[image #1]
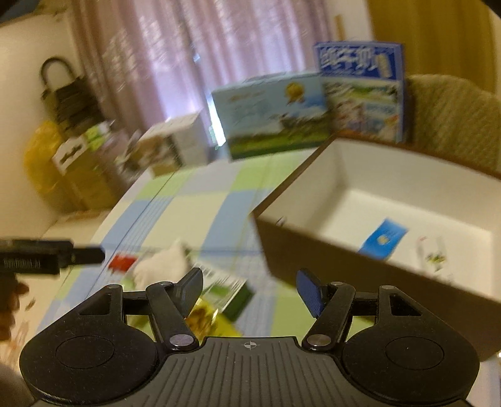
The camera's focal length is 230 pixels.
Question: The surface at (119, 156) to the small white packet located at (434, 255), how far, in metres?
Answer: 1.40

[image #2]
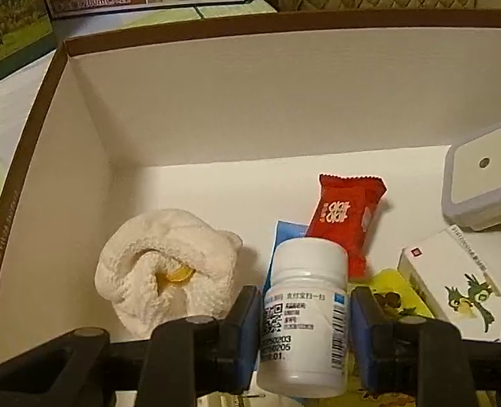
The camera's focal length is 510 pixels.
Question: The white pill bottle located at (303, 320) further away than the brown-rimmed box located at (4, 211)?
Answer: no

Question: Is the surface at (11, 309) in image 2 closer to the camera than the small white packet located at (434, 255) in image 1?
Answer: yes

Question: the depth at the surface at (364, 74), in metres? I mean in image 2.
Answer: 0.29

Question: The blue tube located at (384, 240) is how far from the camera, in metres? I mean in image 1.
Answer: 0.31

